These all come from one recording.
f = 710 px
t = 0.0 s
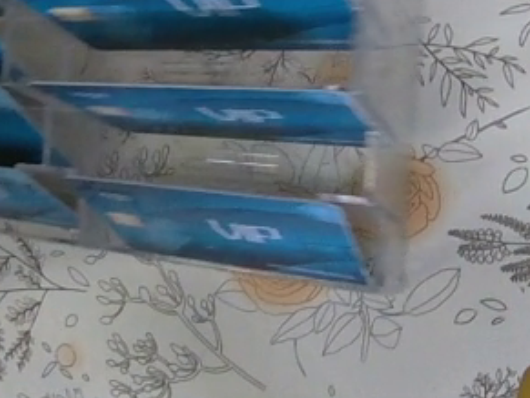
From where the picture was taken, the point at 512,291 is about 0.219 metres away.
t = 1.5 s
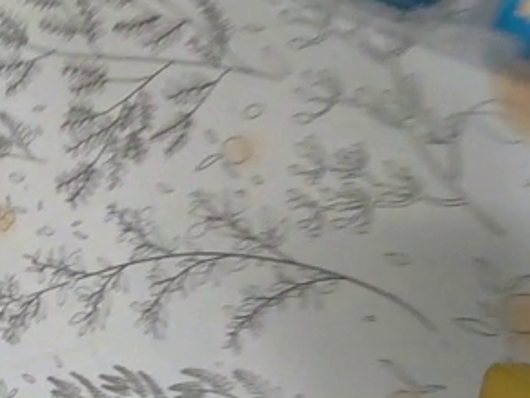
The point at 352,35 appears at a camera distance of 0.216 metres.
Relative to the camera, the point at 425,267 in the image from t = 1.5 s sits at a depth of 0.215 metres.
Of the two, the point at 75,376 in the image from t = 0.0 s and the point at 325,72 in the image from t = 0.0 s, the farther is the point at 75,376 in the image from t = 0.0 s.
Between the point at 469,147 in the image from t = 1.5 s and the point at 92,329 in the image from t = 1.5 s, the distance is 0.139 metres.
